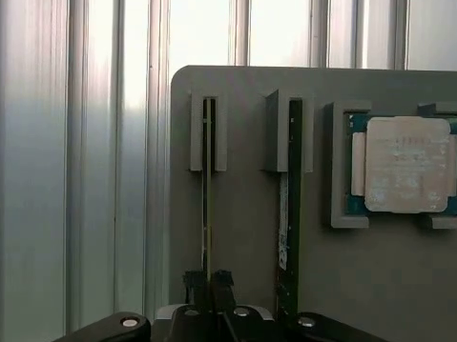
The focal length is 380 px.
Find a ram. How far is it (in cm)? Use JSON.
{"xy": [207, 181], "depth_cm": 15.8}
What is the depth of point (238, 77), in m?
0.18
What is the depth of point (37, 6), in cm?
18.5
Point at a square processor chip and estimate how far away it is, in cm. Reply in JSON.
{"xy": [405, 165], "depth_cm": 16.6}
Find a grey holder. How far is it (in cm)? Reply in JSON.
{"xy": [245, 220], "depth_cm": 17.7}
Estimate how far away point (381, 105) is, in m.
0.18
